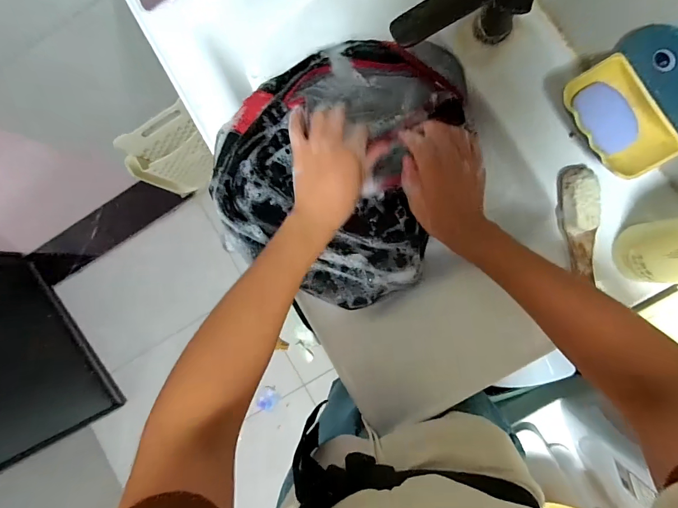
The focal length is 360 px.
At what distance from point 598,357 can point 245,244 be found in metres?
0.380

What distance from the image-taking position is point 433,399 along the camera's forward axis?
0.484 meters

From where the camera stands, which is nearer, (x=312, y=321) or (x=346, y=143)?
(x=346, y=143)

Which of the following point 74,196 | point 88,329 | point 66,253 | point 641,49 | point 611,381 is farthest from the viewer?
point 74,196

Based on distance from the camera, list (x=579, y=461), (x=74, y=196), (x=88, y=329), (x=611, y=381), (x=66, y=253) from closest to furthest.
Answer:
(x=611, y=381) < (x=579, y=461) < (x=66, y=253) < (x=88, y=329) < (x=74, y=196)

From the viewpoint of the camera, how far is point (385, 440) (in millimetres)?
412

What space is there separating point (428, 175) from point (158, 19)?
1.579 feet

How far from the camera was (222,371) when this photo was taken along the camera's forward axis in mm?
271

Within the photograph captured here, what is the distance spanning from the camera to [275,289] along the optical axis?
32.1cm

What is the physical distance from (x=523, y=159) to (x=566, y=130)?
61mm

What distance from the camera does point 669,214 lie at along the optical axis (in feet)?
1.477

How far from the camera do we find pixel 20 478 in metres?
0.886

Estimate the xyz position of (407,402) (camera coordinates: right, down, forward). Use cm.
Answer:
(9.0, 19.8, 48.8)

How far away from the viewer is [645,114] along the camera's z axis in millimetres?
402

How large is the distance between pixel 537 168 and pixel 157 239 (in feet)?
4.724

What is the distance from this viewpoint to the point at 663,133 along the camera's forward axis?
1.294ft

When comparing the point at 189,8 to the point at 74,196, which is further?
the point at 74,196

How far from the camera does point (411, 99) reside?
0.540 metres

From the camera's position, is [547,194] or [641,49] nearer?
[641,49]

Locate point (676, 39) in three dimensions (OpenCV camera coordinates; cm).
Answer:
(31.7, -20.2, 34.5)

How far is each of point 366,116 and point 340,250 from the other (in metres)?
0.230

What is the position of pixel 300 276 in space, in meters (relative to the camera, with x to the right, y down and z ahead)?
(-0.037, 0.021, 0.342)

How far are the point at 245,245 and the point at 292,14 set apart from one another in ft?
1.348
